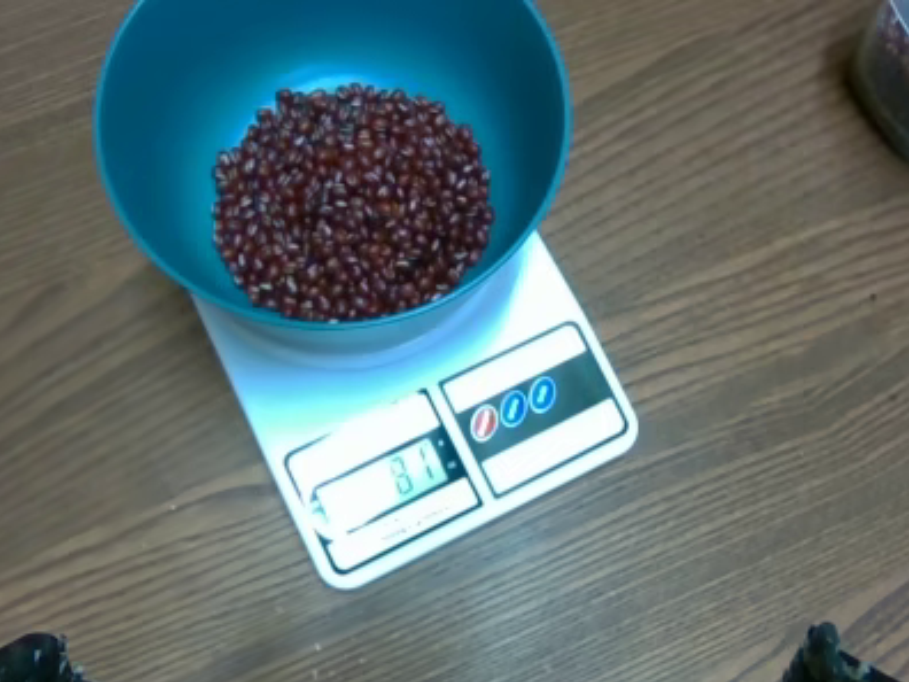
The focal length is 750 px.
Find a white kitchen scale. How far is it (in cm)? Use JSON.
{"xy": [423, 435], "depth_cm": 31.8}
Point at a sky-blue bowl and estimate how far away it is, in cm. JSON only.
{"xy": [203, 56], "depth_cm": 29.9}
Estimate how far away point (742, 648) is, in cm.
32.1
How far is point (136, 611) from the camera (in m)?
0.315
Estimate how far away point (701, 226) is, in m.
0.369
